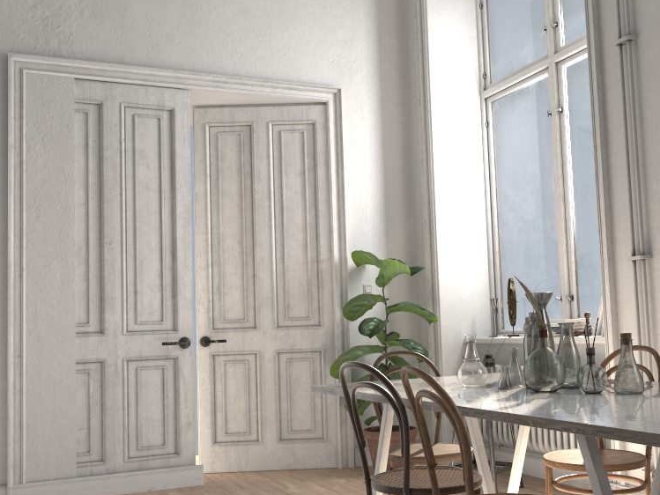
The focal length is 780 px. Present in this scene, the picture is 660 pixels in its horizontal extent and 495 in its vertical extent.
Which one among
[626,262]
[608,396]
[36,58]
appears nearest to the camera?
[608,396]

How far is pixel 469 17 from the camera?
6304 mm

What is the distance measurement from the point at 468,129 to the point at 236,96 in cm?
183

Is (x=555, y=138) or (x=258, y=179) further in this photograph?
(x=258, y=179)

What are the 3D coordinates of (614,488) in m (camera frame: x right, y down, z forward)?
(1.54, 1.30, 4.14)

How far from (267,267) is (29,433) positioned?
79.6 inches

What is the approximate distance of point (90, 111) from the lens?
5490mm

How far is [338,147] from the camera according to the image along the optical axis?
611 centimetres

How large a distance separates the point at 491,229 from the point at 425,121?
998mm

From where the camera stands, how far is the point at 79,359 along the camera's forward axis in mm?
5263

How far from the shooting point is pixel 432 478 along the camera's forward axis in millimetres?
2569

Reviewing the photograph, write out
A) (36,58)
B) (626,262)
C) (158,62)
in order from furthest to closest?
(158,62) > (36,58) > (626,262)

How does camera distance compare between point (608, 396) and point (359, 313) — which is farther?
point (359, 313)

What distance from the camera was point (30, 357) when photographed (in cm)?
514

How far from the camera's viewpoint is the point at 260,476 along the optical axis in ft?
18.5

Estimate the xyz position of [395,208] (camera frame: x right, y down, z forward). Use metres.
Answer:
(0.53, -0.31, 6.27)

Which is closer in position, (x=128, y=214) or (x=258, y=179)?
(x=128, y=214)

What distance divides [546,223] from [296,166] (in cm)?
196

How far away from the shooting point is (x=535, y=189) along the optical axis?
223 inches

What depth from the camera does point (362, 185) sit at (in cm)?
618

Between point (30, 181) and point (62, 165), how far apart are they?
23cm

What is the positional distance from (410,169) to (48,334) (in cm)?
301

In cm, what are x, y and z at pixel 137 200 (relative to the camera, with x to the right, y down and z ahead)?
(-134, -33, 555)
